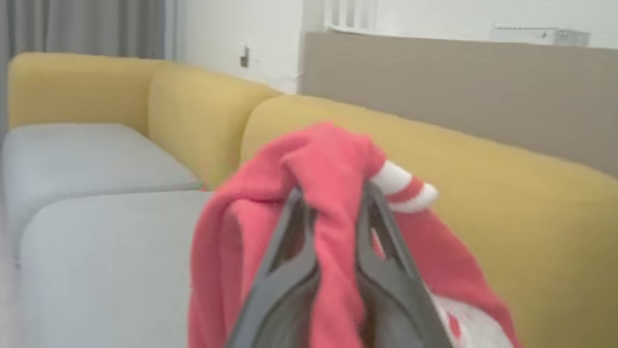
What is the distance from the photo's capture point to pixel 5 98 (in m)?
3.145

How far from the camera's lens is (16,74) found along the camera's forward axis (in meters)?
2.409

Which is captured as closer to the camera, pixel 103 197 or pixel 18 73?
pixel 103 197

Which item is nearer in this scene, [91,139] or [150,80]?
[91,139]

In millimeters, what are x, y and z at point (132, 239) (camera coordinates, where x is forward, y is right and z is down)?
(1142, -397, 148)

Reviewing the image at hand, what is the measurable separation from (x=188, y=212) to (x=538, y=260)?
2.998 feet

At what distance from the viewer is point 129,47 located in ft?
11.257

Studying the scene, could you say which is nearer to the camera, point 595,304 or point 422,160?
point 595,304

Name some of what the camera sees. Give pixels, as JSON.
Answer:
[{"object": "garment", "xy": [253, 246]}]

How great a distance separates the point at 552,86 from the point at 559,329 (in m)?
0.517

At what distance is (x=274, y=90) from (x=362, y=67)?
0.334 m

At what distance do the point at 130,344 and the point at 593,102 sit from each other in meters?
0.931

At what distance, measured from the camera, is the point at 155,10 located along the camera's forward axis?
3470mm

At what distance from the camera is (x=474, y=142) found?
98.3cm

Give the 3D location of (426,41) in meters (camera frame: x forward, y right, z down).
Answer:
(1.311, 0.319, -0.358)

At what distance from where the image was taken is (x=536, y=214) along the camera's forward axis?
0.732 metres

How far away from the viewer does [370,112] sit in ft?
4.244

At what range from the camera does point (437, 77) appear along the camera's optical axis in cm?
128.5
